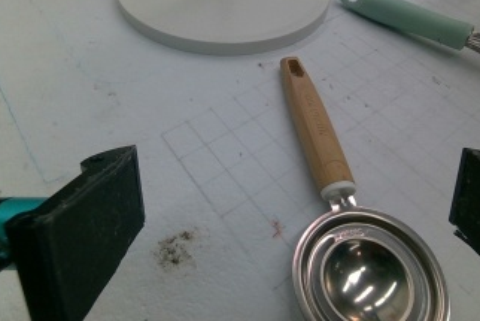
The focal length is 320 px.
Compared with the scoop at x=367, y=276, is the mint-green handle at x=376, y=5 closer to the camera or farther from it?
=> farther
Which horizontal direction must the wooden handle at x=330, y=170 itself travel to be centred in the picture?
=> left
Suppose the mint-green handle at x=376, y=5 doesn't move. Would the wooden handle at x=330, y=170 have to travel farther from the camera or closer to the camera to reach it?
=> farther
Does the scoop at x=367, y=276 need to be pushed right or left to be horizontally centred in the photo?
=> left
Toward the wooden handle at x=330, y=170, does the mint-green handle at x=376, y=5 need to move up or down in the image?
=> down
